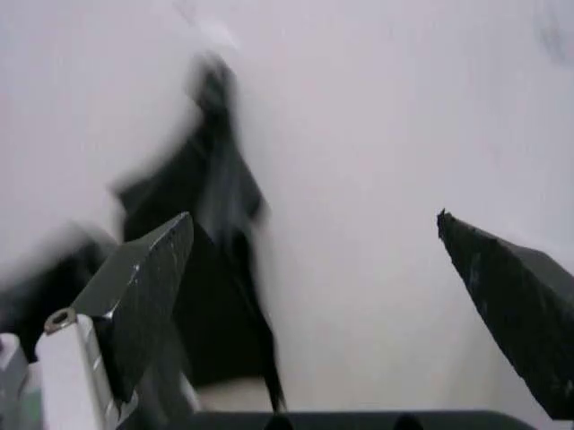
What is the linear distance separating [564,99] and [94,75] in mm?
734

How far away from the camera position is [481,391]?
0.502 metres

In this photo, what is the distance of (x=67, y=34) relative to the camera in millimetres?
413

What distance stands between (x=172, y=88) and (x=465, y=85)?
0.451m

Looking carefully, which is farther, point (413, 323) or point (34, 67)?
point (413, 323)

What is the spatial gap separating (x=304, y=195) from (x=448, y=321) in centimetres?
32.5

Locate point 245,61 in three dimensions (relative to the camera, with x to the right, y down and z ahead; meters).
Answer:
(-0.055, -0.174, 0.430)

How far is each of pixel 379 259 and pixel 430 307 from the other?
0.123m

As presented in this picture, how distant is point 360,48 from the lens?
43.3 cm

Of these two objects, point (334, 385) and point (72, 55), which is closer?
point (72, 55)

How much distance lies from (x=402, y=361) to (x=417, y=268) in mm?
141

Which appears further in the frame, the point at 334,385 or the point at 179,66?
the point at 334,385

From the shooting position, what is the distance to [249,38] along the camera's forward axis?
1.392 ft

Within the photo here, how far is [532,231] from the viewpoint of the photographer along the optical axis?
501mm

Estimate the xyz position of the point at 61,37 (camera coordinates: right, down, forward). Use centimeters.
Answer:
(-31.7, -19.5, 41.3)

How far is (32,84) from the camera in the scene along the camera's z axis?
1.387ft

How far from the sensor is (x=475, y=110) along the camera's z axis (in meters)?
0.458

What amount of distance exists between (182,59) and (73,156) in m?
0.203

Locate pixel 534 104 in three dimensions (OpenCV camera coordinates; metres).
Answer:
(0.407, -0.137, 0.460)

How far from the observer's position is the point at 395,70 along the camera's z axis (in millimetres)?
441

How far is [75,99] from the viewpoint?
42.9 centimetres
